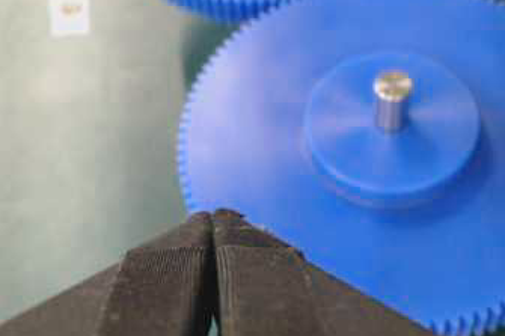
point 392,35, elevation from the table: 5.3 centimeters
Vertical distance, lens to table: 33.8 centimeters
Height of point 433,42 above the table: 5.3 centimeters
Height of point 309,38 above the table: 5.3 centimeters
